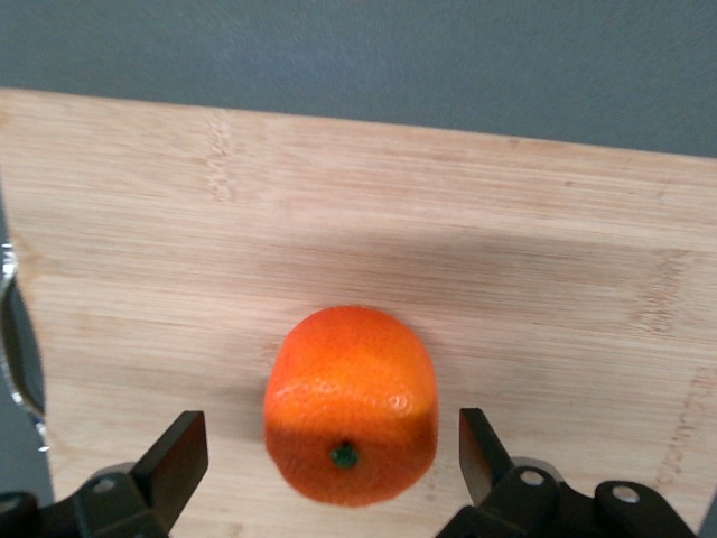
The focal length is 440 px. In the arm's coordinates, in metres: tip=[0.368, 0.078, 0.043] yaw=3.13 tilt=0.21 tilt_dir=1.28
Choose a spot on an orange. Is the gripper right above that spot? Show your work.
Orange: pixel (352, 397)
Where the gripper would land: (334, 437)
Error right in the image ≈ 0.009 m
Error up in the image ≈ 0.027 m
Image right, in the arm's axes = (cos(yaw), sin(yaw)) = (cos(3.13), sin(3.13)) = (-1.000, 0.012)
Image up, in the arm's axes = (-sin(yaw), cos(yaw)) = (-0.012, -1.000)
Move = error right · image right + error up · image up = 0.009 · (-1.000, 0.012) + 0.027 · (-0.012, -1.000) = (-0.009, -0.027) m
Target = tip + move = (0.368, 0.078) + (-0.009, -0.027) = (0.359, 0.051) m
Length of the move = √((-0.009)² + (-0.027)²) = 0.028 m
Lined up (within 0.02 m)? 0.028 ≥ 0.02, so no
